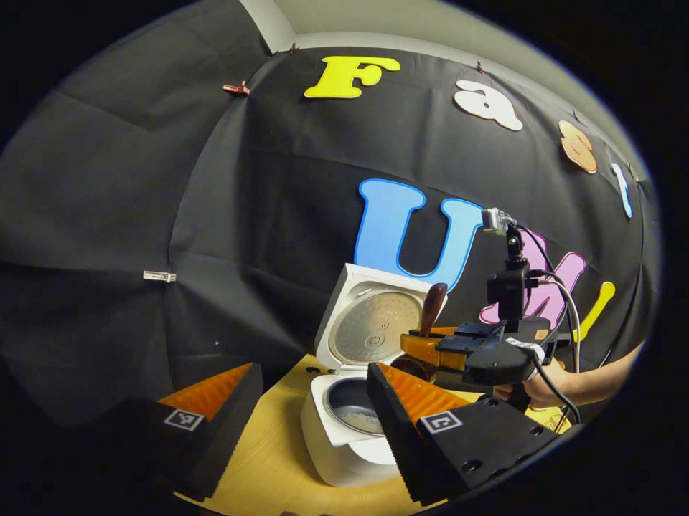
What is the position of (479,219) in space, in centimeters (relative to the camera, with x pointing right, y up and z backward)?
(34.6, 11.1, -50.7)

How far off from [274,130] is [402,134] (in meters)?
0.371

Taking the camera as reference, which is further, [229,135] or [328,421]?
[229,135]

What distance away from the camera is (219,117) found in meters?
0.499

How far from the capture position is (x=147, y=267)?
42.2 centimetres

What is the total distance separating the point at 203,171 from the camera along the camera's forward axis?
524 millimetres

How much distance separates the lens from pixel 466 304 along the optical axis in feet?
1.830

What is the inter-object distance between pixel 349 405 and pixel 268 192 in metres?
0.673

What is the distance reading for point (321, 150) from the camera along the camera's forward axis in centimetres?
55.9

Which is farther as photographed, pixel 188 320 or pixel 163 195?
pixel 188 320

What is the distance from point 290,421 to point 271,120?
36.90 inches

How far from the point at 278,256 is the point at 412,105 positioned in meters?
0.651

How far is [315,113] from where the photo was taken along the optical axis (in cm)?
54.8

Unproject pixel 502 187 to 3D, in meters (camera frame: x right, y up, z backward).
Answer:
(0.431, 0.214, -0.484)

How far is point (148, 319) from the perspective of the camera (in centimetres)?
43.4

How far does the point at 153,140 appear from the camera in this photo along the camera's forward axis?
0.335 meters

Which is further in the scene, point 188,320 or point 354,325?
point 188,320
